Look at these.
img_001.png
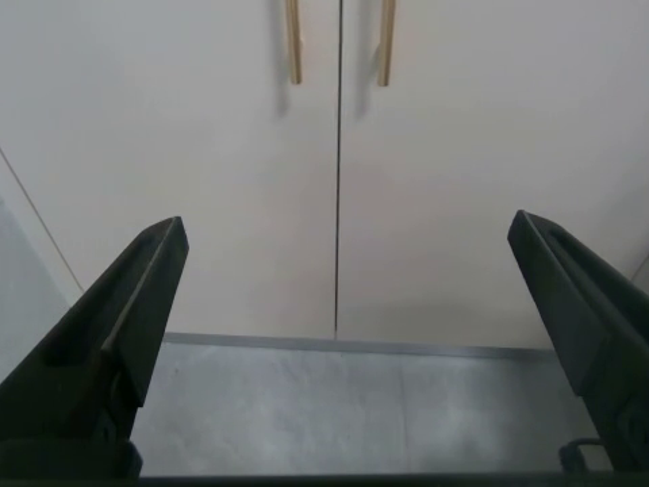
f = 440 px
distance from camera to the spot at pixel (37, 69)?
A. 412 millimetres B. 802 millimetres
A. 412 millimetres
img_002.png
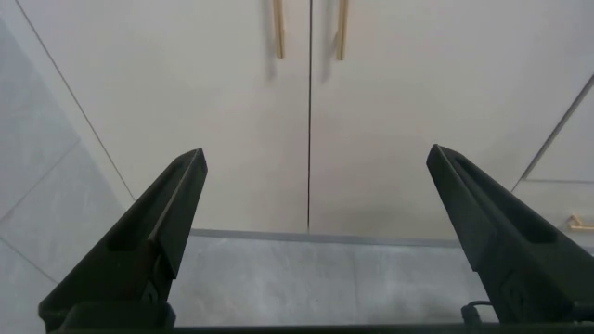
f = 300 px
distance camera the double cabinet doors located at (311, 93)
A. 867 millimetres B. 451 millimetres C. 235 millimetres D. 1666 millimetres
B. 451 millimetres
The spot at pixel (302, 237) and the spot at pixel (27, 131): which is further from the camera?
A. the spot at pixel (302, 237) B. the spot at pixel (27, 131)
A. the spot at pixel (302, 237)
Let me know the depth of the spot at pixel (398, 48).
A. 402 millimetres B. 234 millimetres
A. 402 millimetres
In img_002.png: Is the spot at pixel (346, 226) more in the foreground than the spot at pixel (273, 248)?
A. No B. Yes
B. Yes
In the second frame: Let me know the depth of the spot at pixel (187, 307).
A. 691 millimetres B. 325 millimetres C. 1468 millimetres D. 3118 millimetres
A. 691 millimetres
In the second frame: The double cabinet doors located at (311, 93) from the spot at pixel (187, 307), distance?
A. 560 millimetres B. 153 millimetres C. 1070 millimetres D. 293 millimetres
A. 560 millimetres
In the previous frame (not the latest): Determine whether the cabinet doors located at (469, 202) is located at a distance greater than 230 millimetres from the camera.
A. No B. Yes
B. Yes
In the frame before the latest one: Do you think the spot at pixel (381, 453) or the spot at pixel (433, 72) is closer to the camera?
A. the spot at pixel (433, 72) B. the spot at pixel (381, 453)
A. the spot at pixel (433, 72)
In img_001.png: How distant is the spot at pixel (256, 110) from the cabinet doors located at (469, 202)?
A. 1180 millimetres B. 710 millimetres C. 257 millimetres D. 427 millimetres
C. 257 millimetres
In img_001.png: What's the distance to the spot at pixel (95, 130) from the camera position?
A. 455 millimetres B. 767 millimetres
A. 455 millimetres
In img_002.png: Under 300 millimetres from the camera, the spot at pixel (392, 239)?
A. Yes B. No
B. No
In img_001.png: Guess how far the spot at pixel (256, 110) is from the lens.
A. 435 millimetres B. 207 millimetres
A. 435 millimetres
